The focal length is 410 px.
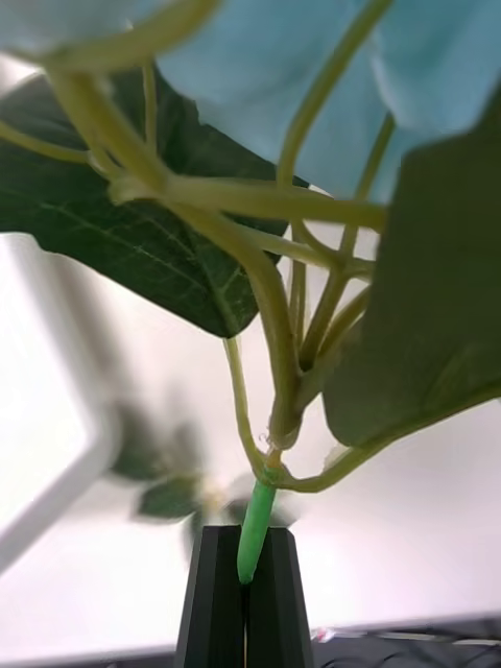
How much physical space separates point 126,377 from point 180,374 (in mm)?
37

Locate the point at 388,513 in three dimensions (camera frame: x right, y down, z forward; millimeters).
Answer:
(96, 123, 278)

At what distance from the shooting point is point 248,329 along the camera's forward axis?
246 millimetres

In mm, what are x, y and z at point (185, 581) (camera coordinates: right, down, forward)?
(-51, 202, 331)

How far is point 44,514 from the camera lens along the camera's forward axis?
32.5 cm

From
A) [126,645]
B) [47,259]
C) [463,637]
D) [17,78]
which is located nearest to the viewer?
[17,78]

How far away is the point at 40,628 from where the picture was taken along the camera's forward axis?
1.253 ft

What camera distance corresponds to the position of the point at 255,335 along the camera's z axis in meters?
0.246

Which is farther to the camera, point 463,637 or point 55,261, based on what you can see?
point 463,637

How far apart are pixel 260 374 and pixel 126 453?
0.386 ft

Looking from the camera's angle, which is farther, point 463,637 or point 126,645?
point 126,645

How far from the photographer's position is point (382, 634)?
0.318 m

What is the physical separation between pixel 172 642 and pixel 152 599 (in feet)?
0.181

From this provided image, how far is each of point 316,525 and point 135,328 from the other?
188 mm

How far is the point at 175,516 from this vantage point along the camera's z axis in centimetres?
30.4

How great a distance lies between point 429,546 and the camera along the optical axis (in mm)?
284

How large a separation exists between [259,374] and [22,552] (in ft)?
0.896

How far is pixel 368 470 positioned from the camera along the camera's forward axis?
0.880 feet

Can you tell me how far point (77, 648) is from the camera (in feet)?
1.258

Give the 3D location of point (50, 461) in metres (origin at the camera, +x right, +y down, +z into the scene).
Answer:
(-0.147, 0.095, 0.302)

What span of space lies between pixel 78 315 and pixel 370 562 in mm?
267

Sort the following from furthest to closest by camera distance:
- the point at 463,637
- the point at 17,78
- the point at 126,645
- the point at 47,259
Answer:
the point at 126,645
the point at 463,637
the point at 47,259
the point at 17,78

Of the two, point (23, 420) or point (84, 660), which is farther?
point (84, 660)
